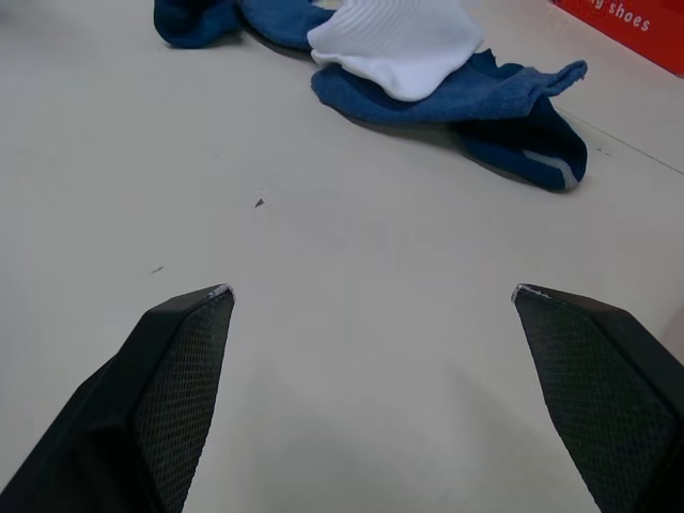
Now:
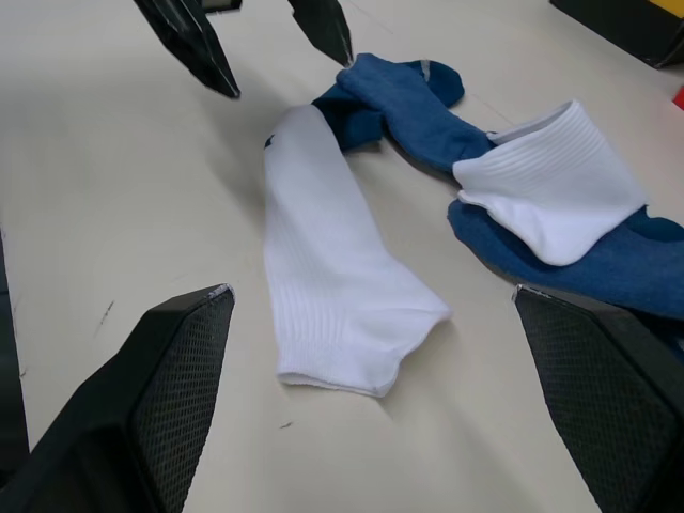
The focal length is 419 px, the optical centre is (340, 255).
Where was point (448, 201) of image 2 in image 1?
[310, 74]
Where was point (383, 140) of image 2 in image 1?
[243, 33]
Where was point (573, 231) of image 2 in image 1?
[423, 73]
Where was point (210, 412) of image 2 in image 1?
on the gripper
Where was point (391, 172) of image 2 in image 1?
[253, 57]
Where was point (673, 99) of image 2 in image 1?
out of view
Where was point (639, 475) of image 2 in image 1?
on the gripper
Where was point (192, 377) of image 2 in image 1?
on the gripper
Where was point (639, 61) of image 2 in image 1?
out of view
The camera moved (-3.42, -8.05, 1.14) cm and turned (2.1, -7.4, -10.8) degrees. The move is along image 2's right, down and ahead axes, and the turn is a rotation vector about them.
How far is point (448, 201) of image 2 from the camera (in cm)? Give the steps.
In image 1: (310, 74)
Lens distortion: small
With the camera's turn undone = (310, 74) rotated by (-2.1, 7.4, 10.8) degrees = (397, 94)
Disparity in y = 94 - 201 = -107 px
Pixels from centre = 94 - 255 = -161 px
Depth = (focal length · move down - pixels from centre · move ahead) / disparity = (419 · (-8.05) - (-161) · 1.14) / (-107) = (-3372.95 - (-183.54)) / (-107) = -3189.41 / (-107) = 29.8 cm
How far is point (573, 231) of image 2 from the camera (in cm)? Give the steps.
In image 1: (423, 73)
Lens distortion: small
With the camera's turn undone = (423, 73) rotated by (-2.1, 7.4, 10.8) degrees = (512, 108)
Disparity in y = 108 - 231 = -123 px
Pixels from centre = 108 - 255 = -147 px
Depth = (focal length · move down - pixels from centre · move ahead) / disparity = (419 · (-8.05) - (-147) · 1.14) / (-123) = (-3372.95 - (-167.58)) / (-123) = -3205.37 / (-123) = 26.1 cm
